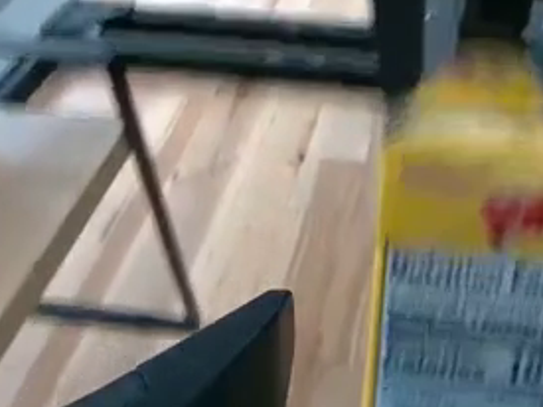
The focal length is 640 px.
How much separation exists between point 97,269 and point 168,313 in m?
0.060

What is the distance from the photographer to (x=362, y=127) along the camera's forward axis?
497 mm

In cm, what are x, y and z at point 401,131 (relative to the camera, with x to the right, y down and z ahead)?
(2.3, -1.3, 11.0)

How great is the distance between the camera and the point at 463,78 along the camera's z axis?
12.1 cm

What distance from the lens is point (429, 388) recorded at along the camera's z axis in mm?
119

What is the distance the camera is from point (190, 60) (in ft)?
1.852

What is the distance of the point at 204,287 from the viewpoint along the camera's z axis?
0.401 m

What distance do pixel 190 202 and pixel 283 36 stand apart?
19.8 cm

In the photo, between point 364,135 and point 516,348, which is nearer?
point 516,348

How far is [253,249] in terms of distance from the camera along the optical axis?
0.419 m

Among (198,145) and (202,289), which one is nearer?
(202,289)

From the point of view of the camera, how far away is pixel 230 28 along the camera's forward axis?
58.6cm

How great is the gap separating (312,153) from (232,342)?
1.316 feet

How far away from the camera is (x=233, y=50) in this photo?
0.564 meters

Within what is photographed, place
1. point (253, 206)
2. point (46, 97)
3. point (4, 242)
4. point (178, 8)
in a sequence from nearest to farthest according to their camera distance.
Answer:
1. point (4, 242)
2. point (253, 206)
3. point (46, 97)
4. point (178, 8)

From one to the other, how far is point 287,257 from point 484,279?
302 mm

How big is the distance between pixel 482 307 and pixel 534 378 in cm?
1.8

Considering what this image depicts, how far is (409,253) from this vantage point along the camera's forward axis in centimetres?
11.2

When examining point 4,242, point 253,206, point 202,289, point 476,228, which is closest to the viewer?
point 476,228

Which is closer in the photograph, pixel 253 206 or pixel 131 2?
pixel 253 206

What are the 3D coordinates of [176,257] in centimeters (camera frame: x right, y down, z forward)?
(-4.5, 2.7, 33.5)

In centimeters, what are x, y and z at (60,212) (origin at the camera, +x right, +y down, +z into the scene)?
(-7.2, 0.3, 24.4)
